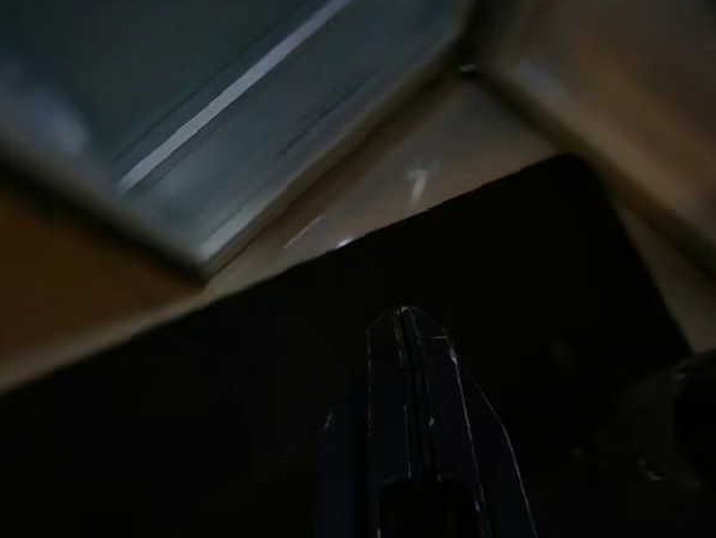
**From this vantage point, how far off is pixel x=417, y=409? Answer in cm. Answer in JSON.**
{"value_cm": 7.3}

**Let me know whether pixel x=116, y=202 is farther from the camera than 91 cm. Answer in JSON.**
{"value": false}

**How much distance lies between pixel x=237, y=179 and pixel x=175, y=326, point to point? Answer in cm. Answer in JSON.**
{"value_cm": 22.1}

